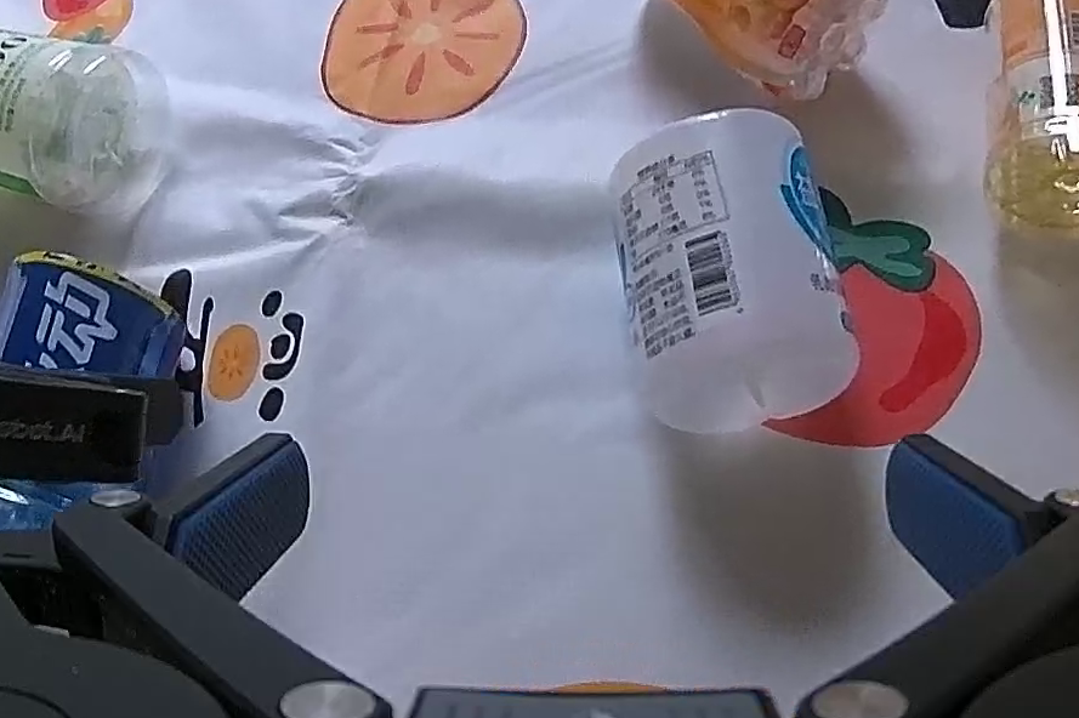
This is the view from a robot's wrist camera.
Determine whether the white cup is narrower than 0.03 metres. Format: JSON
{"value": false}
Length of the white cup (longest side) in m? Format: JSON
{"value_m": 0.088}
Give the depth of the white cup relative to the camera. (in m) Format: JSON
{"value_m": 0.220}
